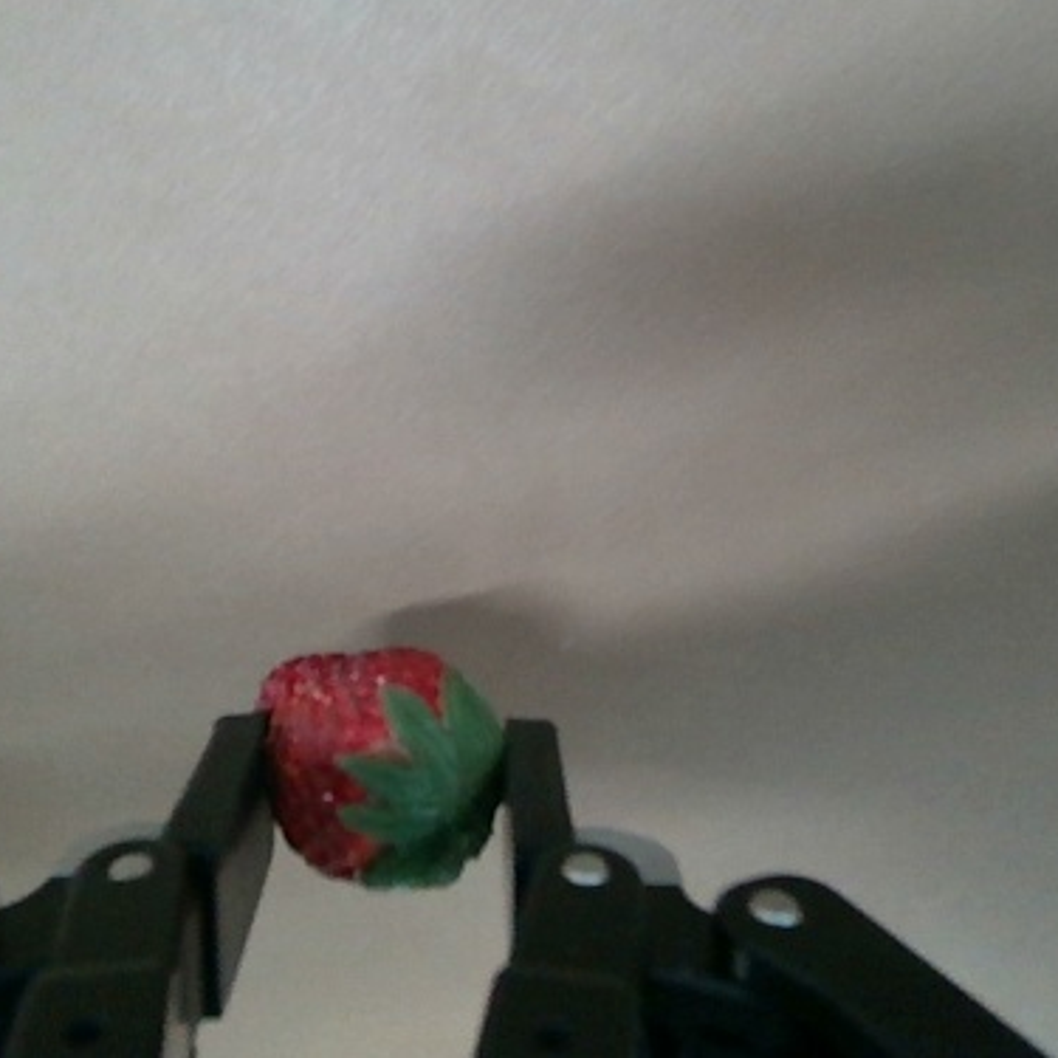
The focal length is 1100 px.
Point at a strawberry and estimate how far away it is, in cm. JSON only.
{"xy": [385, 746], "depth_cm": 14.2}
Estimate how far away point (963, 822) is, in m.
0.169
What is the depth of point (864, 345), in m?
0.156
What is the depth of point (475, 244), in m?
0.164
